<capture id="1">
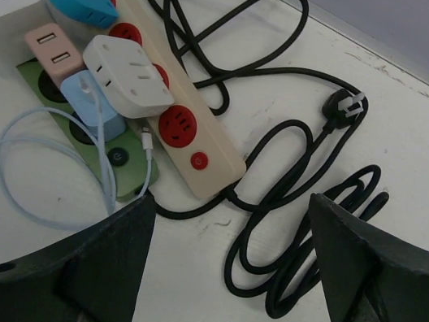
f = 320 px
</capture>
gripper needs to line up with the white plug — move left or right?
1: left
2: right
1
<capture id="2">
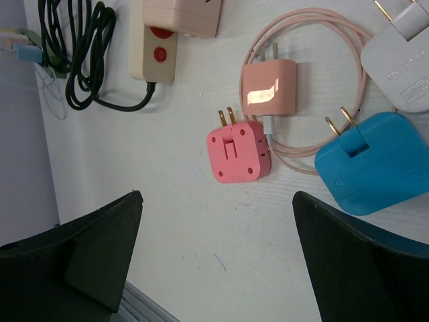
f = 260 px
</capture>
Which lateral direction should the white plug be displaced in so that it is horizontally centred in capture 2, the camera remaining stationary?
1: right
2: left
2
